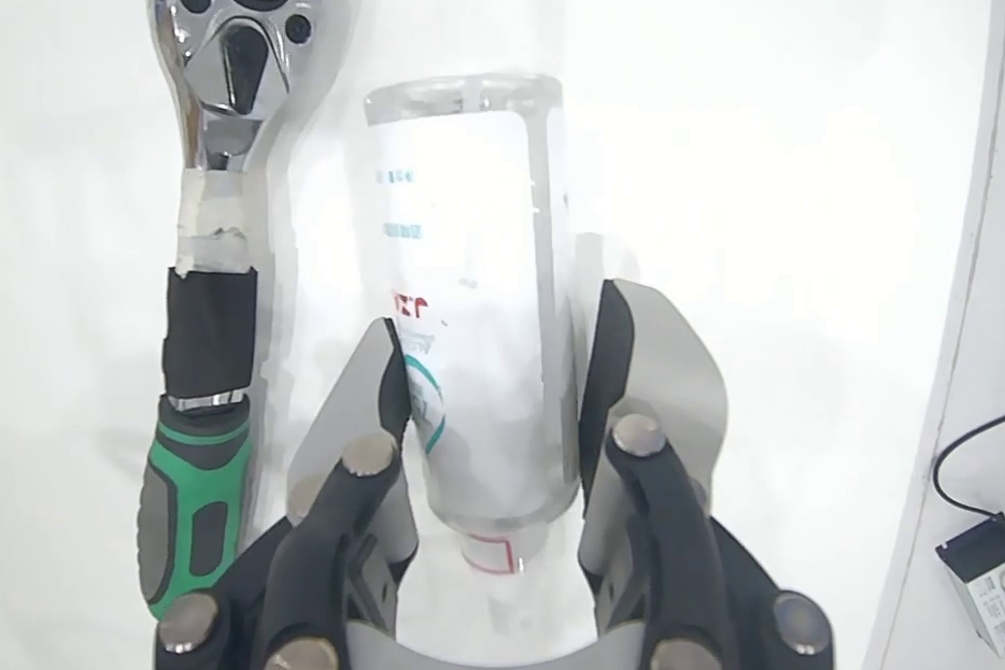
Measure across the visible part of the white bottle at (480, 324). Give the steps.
Physical size ≈ 3.5 cm
Opposite edges: (398, 331), (570, 318)
Apparent size = √((570 - 398)² + (331 - 318)²) = 172 px
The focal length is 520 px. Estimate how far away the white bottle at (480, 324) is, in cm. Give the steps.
Depth = focal length · physical size / apparent size = 520 · 3.5 / 172 = 10.6 cm
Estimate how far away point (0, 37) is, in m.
0.124
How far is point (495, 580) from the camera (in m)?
0.171
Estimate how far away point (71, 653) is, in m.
0.197
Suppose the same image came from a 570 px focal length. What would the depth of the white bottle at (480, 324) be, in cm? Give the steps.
Depth = focal length · physical size / apparent size = 570 · 3.5 / 172 = 11.6 cm
